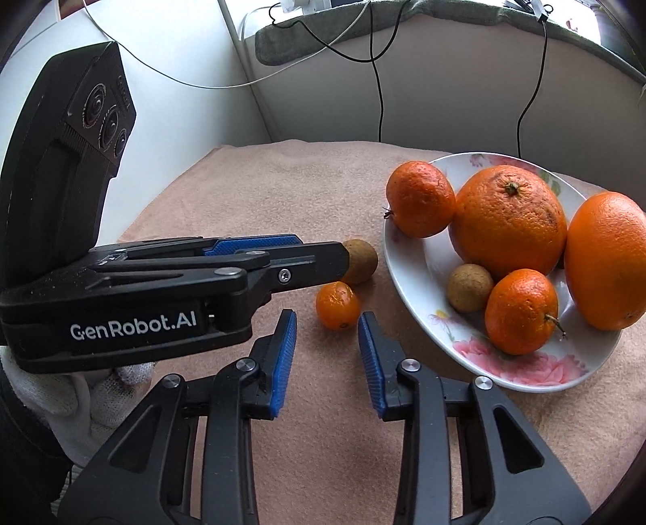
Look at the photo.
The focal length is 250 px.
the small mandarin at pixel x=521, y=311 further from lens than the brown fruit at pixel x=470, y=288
no
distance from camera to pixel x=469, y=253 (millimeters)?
In camera coordinates, pixel x=469, y=253 has a depth of 112 mm.
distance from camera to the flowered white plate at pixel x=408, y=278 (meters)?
The z-distance from the camera to the flowered white plate at pixel x=408, y=278 is 0.116 m.
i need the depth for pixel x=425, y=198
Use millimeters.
The depth of pixel x=425, y=198 is 109 mm.
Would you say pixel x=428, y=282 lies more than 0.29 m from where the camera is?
no
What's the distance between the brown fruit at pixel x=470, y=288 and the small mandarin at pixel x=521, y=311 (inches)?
The brown fruit at pixel x=470, y=288 and the small mandarin at pixel x=521, y=311 are 1.1 in apart.
